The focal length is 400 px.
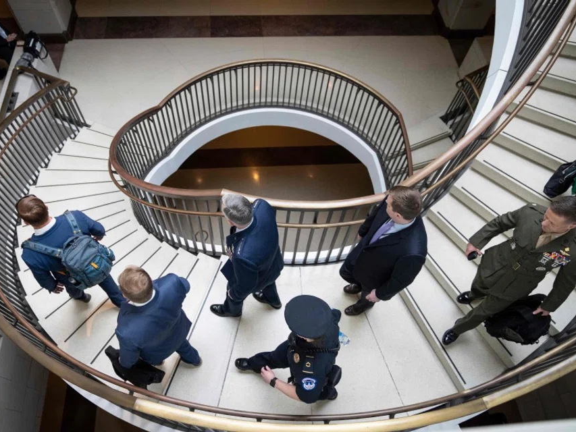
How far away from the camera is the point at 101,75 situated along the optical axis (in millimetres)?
8968

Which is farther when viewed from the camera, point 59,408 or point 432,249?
point 59,408

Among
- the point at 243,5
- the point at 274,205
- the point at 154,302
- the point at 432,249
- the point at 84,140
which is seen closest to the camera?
the point at 154,302

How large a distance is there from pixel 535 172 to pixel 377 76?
569cm

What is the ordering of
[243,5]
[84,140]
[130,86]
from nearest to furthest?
[84,140] < [130,86] < [243,5]

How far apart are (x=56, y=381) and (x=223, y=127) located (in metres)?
5.76

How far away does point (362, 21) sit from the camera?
10571 millimetres

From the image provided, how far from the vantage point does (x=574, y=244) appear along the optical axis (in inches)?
113

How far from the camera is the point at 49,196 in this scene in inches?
221

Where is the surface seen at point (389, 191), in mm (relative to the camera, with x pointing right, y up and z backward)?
(760, 185, -3054)

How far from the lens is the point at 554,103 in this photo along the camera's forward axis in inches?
190

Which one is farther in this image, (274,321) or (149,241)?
(149,241)

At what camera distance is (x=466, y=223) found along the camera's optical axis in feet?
14.7

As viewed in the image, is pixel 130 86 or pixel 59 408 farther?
pixel 130 86

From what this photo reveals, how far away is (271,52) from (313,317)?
8.45 m

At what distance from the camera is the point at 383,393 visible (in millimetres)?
3524

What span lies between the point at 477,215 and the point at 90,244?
3966mm

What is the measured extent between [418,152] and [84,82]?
727cm

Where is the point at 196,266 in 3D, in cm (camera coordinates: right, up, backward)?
(-104, -58, -456)

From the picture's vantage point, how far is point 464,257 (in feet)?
14.2

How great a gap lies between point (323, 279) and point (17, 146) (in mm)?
4948

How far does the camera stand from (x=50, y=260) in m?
3.45

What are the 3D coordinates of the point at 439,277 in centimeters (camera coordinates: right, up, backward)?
(156, -63, -421)
